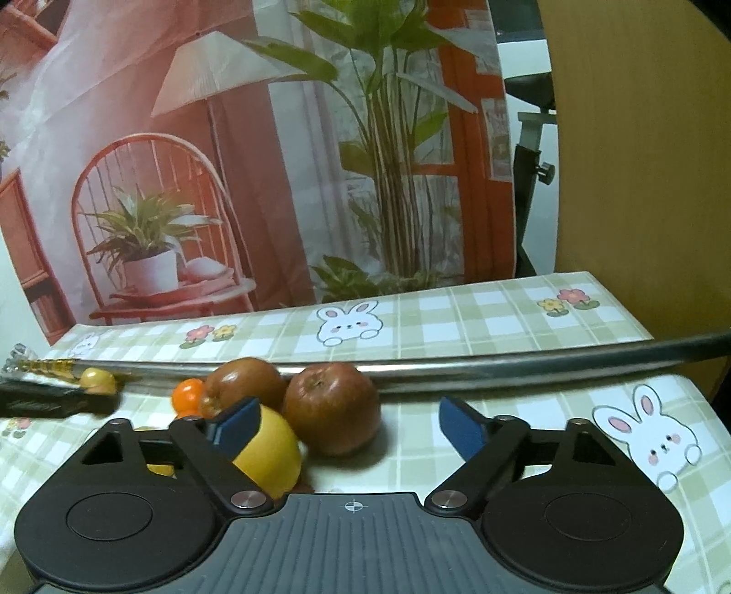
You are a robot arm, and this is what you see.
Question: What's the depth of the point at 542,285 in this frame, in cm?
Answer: 38.1 centimetres

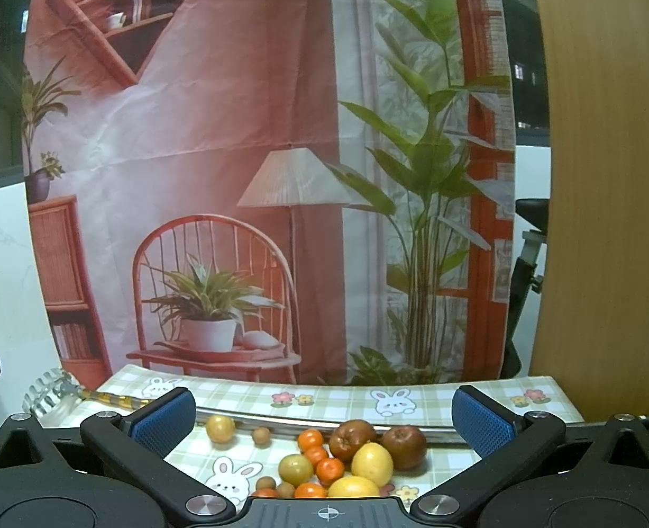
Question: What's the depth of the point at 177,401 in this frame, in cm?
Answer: 11.3 centimetres

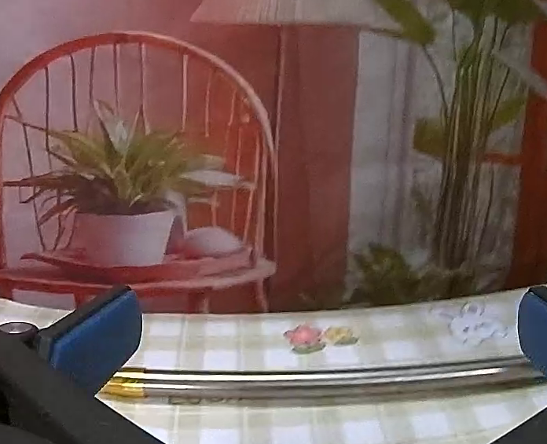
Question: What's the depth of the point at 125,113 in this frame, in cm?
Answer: 76.0 centimetres

